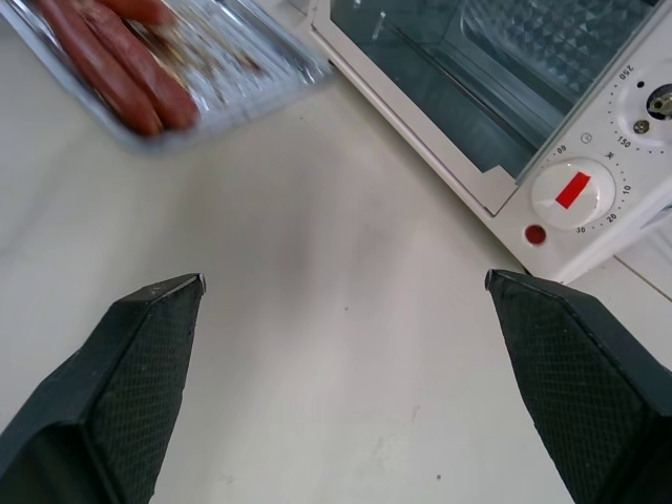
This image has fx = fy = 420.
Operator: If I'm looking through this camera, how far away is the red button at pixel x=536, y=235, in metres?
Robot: Looks like 0.280 m.
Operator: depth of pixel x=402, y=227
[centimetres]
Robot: About 31.0 cm.
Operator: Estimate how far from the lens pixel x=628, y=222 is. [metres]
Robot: 0.233 m.
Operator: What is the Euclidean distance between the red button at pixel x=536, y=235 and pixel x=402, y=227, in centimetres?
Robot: 9.1 cm
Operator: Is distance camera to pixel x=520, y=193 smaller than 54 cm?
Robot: yep
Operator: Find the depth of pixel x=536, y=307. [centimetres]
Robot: I'd estimate 8.1 cm.
